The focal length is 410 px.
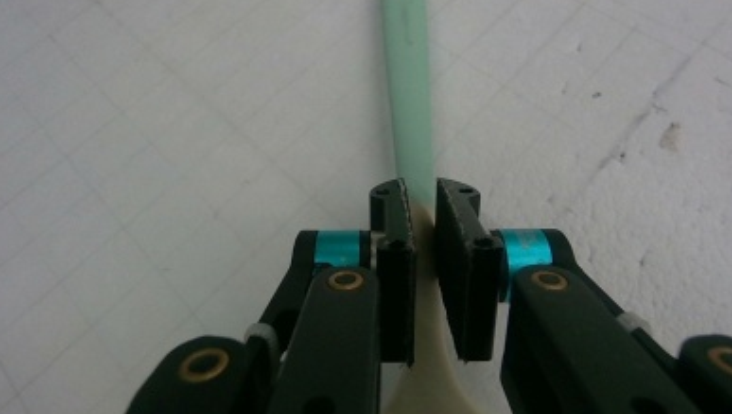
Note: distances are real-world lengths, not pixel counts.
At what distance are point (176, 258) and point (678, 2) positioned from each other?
0.632ft

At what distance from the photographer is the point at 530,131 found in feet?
0.427

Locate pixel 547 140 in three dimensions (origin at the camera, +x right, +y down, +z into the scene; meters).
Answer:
(0.058, -0.021, 0.128)

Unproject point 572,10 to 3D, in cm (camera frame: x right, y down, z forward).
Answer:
(7.6, -7.2, 14.6)

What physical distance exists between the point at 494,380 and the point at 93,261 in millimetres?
122

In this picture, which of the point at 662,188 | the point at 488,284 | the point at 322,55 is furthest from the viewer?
the point at 322,55

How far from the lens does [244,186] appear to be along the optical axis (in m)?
0.134

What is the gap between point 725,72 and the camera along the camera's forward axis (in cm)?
13.0

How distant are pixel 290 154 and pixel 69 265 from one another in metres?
0.077

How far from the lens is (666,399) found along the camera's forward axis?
0.145 ft

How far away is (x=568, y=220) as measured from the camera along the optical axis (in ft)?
0.388

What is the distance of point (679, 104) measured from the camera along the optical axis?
0.419 feet

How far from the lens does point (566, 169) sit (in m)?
0.124

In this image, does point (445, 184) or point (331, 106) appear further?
point (331, 106)

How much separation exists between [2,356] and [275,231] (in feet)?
0.281

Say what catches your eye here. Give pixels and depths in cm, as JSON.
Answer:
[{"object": "stick", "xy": [407, 78], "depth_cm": 14.2}]

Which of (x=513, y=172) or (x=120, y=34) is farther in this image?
(x=120, y=34)

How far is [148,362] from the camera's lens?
0.385ft
